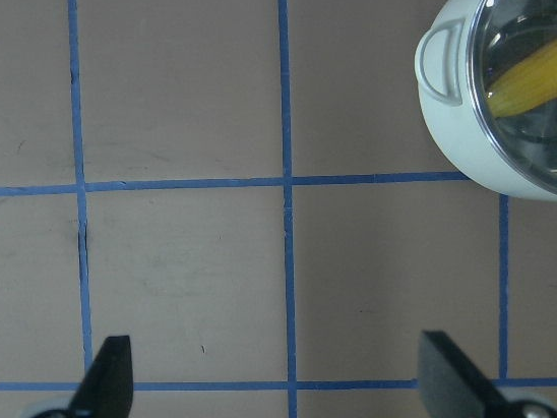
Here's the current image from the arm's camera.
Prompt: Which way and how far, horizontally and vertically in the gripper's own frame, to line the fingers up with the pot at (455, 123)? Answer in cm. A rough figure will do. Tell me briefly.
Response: You'd move 19 cm to the right and 8 cm up.

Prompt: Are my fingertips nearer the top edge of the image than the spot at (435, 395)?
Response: Yes.

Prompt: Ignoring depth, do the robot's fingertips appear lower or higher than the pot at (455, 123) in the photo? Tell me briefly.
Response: In the photo, the robot's fingertips appear lower than the pot at (455, 123).

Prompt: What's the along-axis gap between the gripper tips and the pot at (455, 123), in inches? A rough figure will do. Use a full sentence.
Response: The approach depth from the fingertips to the pot at (455, 123) is about 11 in.

